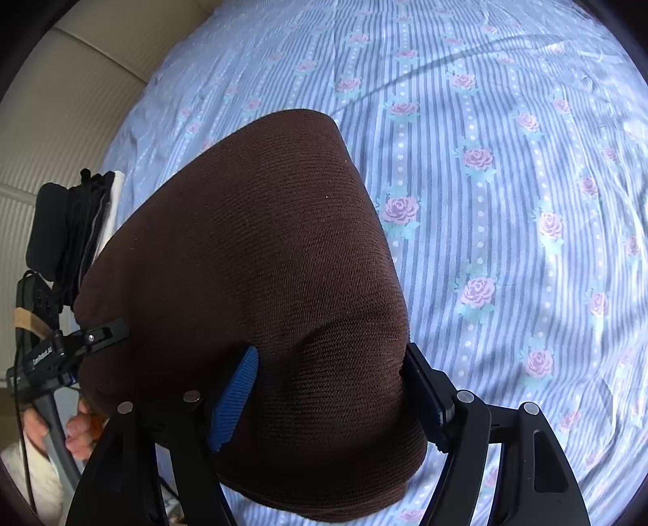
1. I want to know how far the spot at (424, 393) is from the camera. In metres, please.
0.076 metres from the camera.
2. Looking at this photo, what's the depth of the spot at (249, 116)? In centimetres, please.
It's 20.4 centimetres away.
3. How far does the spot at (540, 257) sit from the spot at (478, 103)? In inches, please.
Close to 4.9 inches.
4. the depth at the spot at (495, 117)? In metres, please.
Estimated at 0.125 metres.
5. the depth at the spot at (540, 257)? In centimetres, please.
Maybe 11.2 centimetres.
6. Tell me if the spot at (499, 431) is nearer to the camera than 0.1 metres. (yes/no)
Yes
